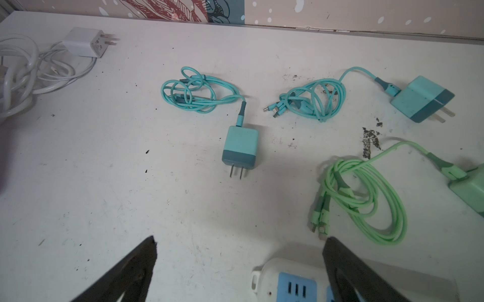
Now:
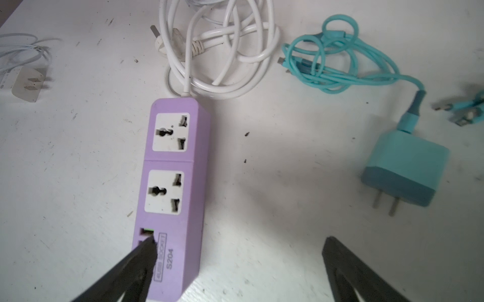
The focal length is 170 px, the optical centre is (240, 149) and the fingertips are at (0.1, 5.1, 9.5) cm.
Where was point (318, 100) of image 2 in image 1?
[197, 118]
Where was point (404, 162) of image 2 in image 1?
[237, 143]
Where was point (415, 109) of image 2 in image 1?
[242, 112]
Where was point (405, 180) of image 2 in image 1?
[239, 153]
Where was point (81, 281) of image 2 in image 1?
out of view
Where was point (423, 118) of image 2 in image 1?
[259, 118]
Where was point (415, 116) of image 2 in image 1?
[241, 116]
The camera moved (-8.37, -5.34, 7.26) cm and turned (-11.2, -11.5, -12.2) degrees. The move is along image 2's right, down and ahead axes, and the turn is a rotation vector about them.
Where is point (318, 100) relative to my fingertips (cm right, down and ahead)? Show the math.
In image 1: (197, 118)
Lens distortion: small
With the camera's turn undone = (197, 118) rotated by (11.2, 11.5, 12.2) degrees = (242, 78)
Parallax in x = 242 - 318 = -76 px
Pixels from centre = 242 - 240 = 2 px
Depth = (focal length × move right - pixels from centre × move ahead) / parallax = (170 × (-8.37) - 2 × 7.26) / (-76) = (-1422.9 - 14.52) / (-76) = -1437.42 / (-76) = 18.9 cm
Right of the camera ≈ 8.6 cm
Down from the camera ≈ -5.1 cm
Offset = (right, down, depth) - fingertips = (8.6, -5.1, 18.9) - (0.1, 5.1, 9.5) = (8.5, -10.2, 9.4) cm
Between the fingers? no
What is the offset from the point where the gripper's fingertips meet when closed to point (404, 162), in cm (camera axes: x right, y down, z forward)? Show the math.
In image 1: (237, 143)
Lens distortion: small
With the camera's turn undone = (237, 143) rotated by (11.2, 11.5, 12.2) degrees = (277, 112)
Parallax in x = 277 - 404 = -127 px
Pixels from centre = 277 - 240 = 37 px
Depth = (focal length × move right - pixels from centre × move ahead) / parallax = (170 × (-8.37) - 37 × 7.26) / (-127) = (-1422.9 - 268.62) / (-127) = -1691.52 / (-127) = 13.3 cm
Right of the camera = (x - centre x) × depth / focal length = (404 - 240) × 13.3 / 170 = 12.8 cm
Down from the camera = (y - centre y) × depth / focal length = (162 - 149) × 13.3 / 170 = 1.0 cm
Offset = (right, down, depth) - fingertips = (12.8, 1.0, 13.3) - (0.1, 5.1, 9.5) = (12.7, -4.1, 3.8) cm
Between the fingers? no
